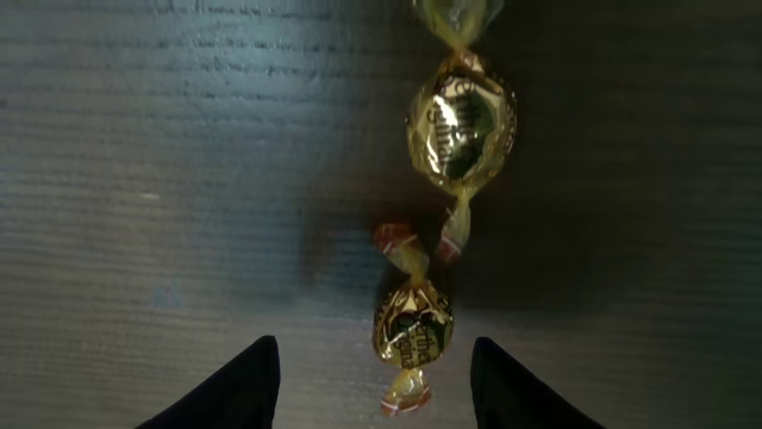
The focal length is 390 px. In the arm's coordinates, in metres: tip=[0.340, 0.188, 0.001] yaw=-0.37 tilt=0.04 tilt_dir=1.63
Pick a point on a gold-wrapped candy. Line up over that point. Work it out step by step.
Gold-wrapped candy: at (413, 314)
Going straight down, the gripper lands at: (379, 337)
Gap right in the picture ≈ 0.008 m
Gap up in the picture ≈ 0.007 m
Picture right, in the arm's axes = (cos(yaw), sin(yaw)) = (cos(-0.37), sin(-0.37)) = (0.932, -0.362)
Picture up, in the arm's axes = (-sin(yaw), cos(yaw)) = (0.362, 0.932)
Move = gap right × picture right + gap up × picture up = 0.008 × (0.932, -0.362) + 0.007 × (0.362, 0.932) = (0.010, 0.004) m
Goal = tip + move = (0.340, 0.188) + (0.010, 0.004) = (0.350, 0.192) m
Length of the move = √(0.010² + 0.004²) = 0.011 m
Lined up before the move (within 0.02 m)? 0.011 < 0.02, so yes
